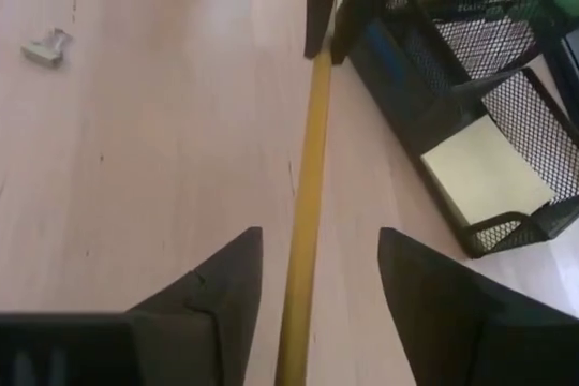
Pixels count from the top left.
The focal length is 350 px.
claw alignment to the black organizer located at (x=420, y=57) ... Right 0.092 m / up 0.058 m
